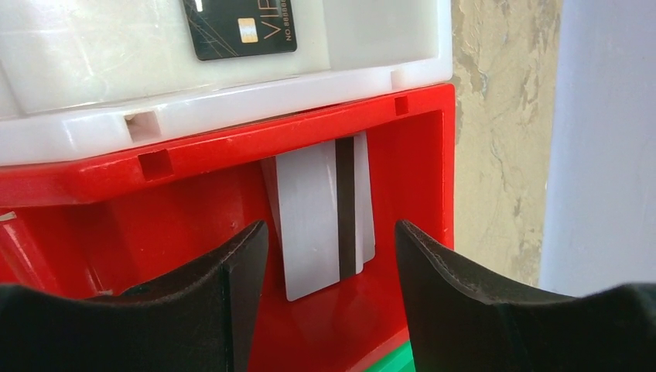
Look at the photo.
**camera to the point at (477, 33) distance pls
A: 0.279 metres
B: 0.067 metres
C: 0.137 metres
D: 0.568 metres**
A

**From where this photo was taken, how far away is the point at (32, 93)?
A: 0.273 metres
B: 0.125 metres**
B

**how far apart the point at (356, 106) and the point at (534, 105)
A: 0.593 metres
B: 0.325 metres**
B

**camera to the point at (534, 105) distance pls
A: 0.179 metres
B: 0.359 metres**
B

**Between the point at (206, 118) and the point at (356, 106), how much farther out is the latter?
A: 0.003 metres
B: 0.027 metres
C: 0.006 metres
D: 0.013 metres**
B

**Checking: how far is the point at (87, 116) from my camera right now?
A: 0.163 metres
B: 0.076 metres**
B

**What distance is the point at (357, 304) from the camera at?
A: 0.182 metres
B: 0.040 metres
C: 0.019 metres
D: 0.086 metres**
A

